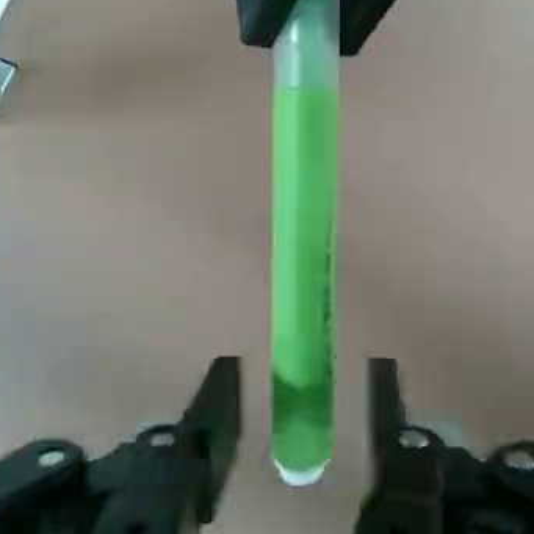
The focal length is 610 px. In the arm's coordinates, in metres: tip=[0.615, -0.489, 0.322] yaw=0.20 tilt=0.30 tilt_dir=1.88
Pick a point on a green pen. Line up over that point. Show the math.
Green pen: at (307, 50)
Where the gripper would land: (307, 388)
Error right in the picture ≈ 0.001 m
Error up in the picture ≈ 0.085 m
Picture right, in the arm's axes = (cos(yaw), sin(yaw)) = (cos(0.20), sin(0.20)) = (0.980, 0.199)
Picture up, in the arm's axes = (-sin(yaw), cos(yaw)) = (-0.199, 0.980)
Move = error right × picture right + error up × picture up = 0.001 × (0.980, 0.199) + 0.085 × (-0.199, 0.980) = (-0.016, 0.083) m
New position = tip + move = (0.615, -0.489) + (-0.016, 0.083) = (0.599, -0.406) m
Distance to move = √((-0.016)² + 0.083²) = 0.085 m
Lined up before the move (within 0.02 m)? 0.085 ≥ 0.02, so no
